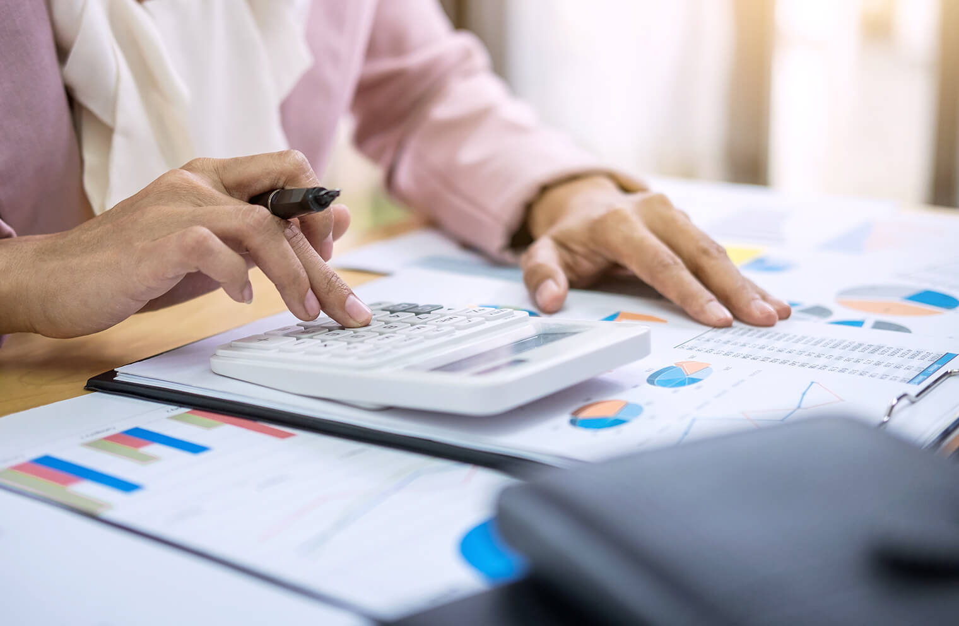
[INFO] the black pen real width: 1.3 centimeters
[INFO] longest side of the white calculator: 18.7 centimeters
